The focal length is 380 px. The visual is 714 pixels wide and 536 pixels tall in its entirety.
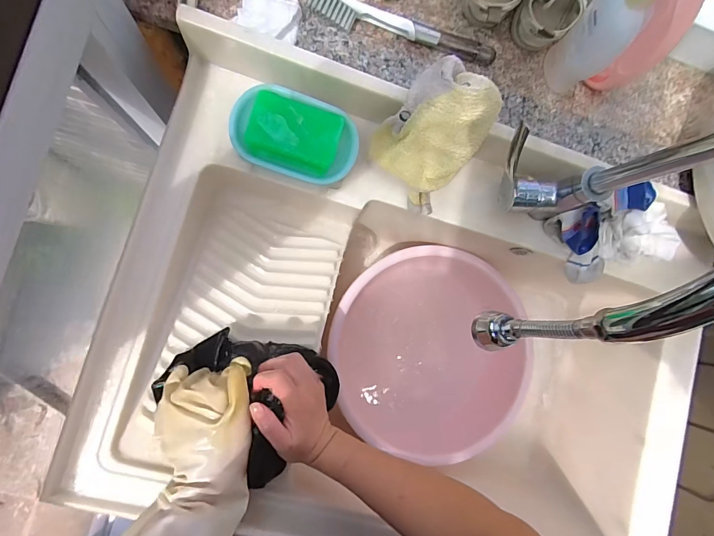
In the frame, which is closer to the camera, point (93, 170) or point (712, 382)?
point (712, 382)

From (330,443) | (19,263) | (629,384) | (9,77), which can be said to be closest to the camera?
(9,77)

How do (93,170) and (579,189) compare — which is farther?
(93,170)

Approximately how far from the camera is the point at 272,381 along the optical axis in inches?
16.23

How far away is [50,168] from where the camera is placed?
4.109ft

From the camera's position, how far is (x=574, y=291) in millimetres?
705

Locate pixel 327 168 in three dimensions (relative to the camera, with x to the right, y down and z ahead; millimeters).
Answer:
(-35, -117, 455)

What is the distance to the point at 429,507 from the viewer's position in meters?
0.376

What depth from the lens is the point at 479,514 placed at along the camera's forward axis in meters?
0.357

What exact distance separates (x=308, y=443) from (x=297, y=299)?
0.191 metres

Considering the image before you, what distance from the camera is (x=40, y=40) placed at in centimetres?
32.9

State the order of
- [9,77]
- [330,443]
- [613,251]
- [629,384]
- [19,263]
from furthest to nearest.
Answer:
[19,263] → [629,384] → [613,251] → [330,443] → [9,77]

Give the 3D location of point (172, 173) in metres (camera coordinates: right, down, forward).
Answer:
(-0.221, -0.113, 0.460)

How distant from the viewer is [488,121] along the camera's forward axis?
42.3 cm

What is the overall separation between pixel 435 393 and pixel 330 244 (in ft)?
1.085

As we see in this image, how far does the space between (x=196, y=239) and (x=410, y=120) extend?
31.6 centimetres

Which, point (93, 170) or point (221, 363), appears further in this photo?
point (93, 170)

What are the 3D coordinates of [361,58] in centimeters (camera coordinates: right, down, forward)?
(0.5, -25.5, 46.8)

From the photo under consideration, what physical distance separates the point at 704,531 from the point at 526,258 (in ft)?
1.569

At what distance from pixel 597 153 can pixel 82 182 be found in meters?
1.557

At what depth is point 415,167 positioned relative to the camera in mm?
461

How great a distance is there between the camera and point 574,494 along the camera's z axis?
62.2 centimetres

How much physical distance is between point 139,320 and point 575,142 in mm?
588
